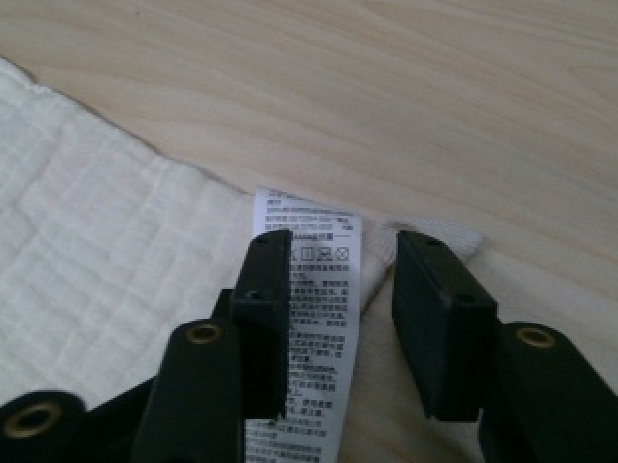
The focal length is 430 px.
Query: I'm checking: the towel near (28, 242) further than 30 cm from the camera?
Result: No
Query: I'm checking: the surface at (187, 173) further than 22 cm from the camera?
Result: No
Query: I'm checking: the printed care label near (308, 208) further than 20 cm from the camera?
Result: No
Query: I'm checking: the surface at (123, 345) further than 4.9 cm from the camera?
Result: Yes
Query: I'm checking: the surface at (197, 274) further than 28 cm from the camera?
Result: No
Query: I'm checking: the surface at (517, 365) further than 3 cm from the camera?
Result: Yes
